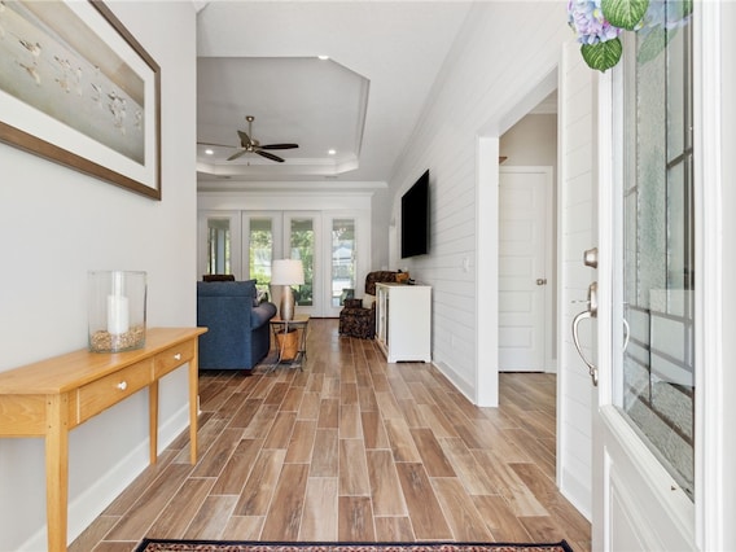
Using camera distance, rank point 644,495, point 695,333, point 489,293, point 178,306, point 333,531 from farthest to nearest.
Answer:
point 489,293 → point 178,306 → point 333,531 → point 644,495 → point 695,333

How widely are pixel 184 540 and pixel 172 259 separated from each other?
1545 mm

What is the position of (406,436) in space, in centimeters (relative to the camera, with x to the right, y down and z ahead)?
(24, 103, 234)

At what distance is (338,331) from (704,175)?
608 centimetres

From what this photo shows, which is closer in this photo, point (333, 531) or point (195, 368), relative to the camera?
point (333, 531)

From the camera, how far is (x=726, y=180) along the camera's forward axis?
46cm

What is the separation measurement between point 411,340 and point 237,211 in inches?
228

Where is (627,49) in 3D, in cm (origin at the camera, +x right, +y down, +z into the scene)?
(59, -51, 86)

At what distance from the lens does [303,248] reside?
27.5 ft

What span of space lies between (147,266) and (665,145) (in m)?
2.20

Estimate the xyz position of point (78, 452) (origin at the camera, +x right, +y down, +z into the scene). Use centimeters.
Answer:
(-119, 73, 144)

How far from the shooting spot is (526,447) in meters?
2.22

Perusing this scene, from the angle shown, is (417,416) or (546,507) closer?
(546,507)

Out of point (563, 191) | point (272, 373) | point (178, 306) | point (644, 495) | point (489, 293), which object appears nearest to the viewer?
point (644, 495)

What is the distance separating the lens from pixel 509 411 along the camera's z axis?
2.78 meters

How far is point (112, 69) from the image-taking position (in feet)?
5.41

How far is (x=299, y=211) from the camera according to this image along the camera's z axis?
835cm

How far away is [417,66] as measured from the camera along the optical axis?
3502mm

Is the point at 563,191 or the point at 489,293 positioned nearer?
the point at 563,191

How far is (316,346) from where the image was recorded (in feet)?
17.0

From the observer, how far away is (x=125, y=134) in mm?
1752

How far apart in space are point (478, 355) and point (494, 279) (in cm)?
60

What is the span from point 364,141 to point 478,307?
3.66 meters
